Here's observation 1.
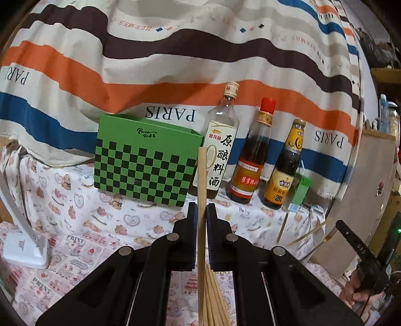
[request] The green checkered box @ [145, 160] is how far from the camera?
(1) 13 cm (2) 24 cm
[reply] 2
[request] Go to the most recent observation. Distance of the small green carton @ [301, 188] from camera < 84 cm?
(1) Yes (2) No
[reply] 1
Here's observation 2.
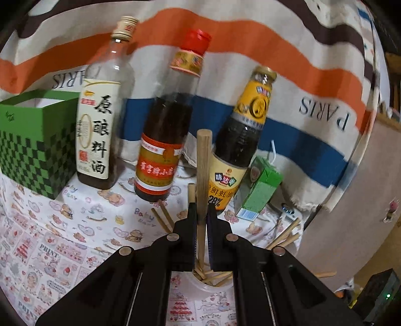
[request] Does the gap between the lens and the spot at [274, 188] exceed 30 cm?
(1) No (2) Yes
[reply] 1
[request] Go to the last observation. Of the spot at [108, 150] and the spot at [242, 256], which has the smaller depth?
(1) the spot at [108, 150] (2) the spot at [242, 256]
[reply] 2
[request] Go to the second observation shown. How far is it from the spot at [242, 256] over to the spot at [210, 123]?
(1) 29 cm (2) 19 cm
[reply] 2
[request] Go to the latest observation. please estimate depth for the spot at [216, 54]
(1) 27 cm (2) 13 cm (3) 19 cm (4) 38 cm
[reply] 3
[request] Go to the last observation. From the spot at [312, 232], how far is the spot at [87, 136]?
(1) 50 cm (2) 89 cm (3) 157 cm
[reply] 1
